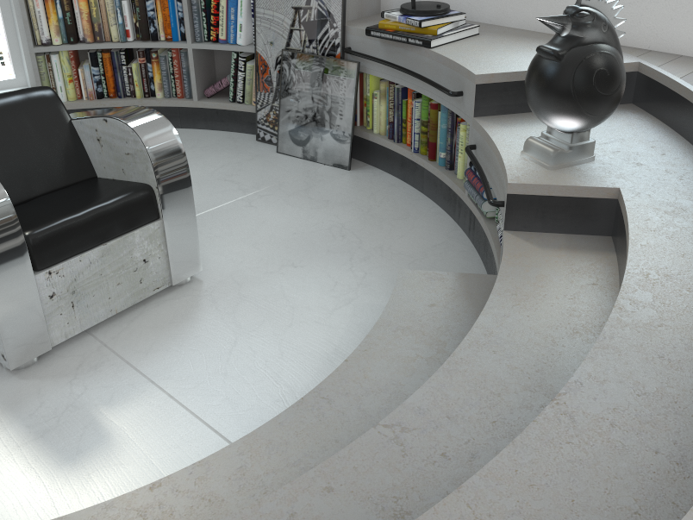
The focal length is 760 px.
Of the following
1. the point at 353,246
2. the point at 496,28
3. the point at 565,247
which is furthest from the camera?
the point at 496,28

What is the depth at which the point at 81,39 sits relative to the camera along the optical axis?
4.34m

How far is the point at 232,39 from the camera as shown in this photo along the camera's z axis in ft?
13.9

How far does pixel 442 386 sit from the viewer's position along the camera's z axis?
185 cm

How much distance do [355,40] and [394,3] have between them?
372mm

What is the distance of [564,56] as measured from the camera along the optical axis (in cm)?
242

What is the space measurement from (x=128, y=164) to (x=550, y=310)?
1.57m

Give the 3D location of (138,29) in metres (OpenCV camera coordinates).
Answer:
(-1.20, -1.32, 4.34)

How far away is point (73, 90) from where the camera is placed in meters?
4.48

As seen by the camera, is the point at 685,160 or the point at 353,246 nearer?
the point at 685,160

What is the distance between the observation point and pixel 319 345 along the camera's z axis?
2.60 metres

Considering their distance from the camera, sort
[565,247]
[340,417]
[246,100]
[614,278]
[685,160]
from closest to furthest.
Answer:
[340,417], [614,278], [565,247], [685,160], [246,100]

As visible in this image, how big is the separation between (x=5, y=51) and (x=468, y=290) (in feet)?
98.0

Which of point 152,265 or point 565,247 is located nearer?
point 565,247

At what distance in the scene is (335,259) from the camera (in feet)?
10.3

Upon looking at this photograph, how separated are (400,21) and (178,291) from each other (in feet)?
5.22

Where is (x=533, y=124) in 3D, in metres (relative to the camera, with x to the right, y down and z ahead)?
(0.72, -0.53, 2.97)

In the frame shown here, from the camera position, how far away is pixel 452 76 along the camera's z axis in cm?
319

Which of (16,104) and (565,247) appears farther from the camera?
(16,104)

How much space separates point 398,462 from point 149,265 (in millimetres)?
1468

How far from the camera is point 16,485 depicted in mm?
2054

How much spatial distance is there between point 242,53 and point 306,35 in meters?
0.55

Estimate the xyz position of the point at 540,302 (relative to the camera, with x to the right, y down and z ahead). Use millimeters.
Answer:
(547, 119, 2179)
